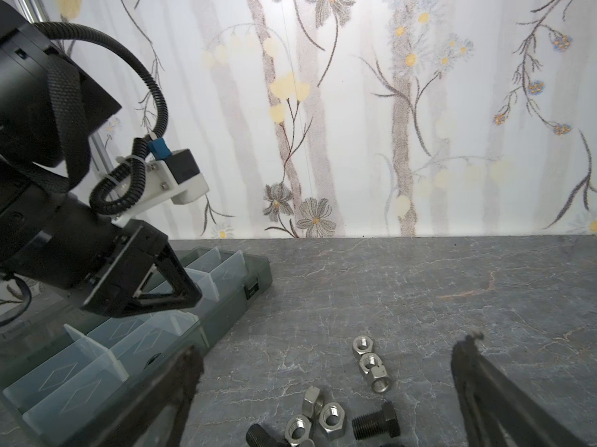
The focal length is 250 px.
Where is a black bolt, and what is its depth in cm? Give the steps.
Position in the image: (379, 422)
Edges: (353, 429), (396, 417)
Size in pixels = sqrt((396 - 353)**2 + (429 - 417)**2) = 45 px
Real size ~ 4.0 cm
Distance = focal length * real size / size in pixels = 250 * 4.0 / 45 = 22.2 cm
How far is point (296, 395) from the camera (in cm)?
28.0
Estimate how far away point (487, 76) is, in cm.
43.6
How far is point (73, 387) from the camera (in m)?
0.272
